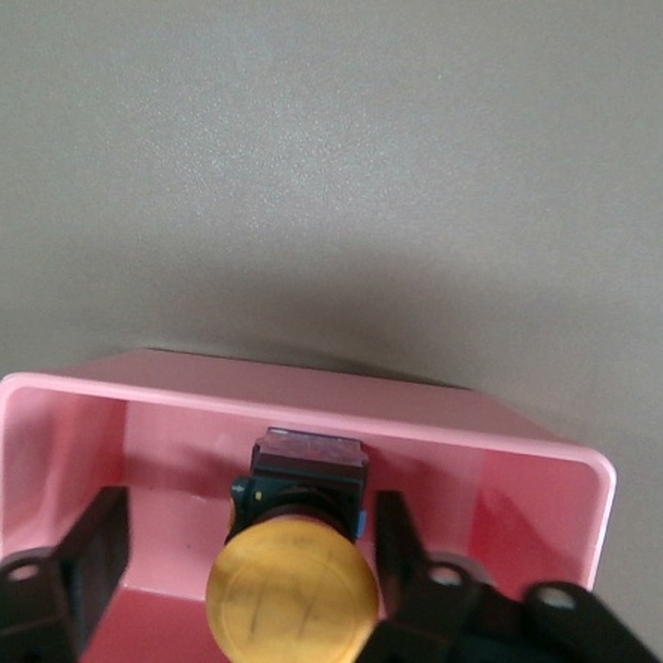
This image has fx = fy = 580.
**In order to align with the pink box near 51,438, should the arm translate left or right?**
left

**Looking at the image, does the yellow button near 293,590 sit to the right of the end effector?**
yes

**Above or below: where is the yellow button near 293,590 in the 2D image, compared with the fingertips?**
below

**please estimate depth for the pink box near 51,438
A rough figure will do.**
156 millimeters

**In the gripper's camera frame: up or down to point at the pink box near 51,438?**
up

